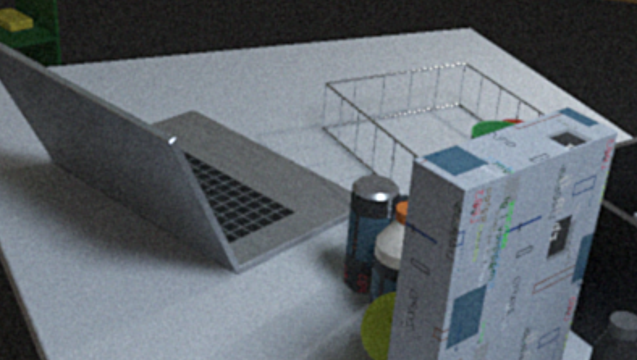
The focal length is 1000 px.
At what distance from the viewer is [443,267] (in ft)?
2.695

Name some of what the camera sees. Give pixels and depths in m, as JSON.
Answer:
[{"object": "laptop", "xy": [157, 175], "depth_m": 1.110}]

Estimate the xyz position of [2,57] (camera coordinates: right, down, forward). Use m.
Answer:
(-0.354, -0.137, 1.192)

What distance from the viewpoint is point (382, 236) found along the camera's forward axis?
1.065 meters

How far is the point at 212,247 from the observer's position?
116.1 centimetres

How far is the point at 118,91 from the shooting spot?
62.49 inches

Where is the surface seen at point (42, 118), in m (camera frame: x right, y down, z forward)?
(-0.329, -0.072, 1.260)

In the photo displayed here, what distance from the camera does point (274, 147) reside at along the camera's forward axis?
1.460 metres

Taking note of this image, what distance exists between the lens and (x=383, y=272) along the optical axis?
1062 millimetres

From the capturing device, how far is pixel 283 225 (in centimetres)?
125.4

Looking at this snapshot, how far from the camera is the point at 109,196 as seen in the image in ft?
4.275
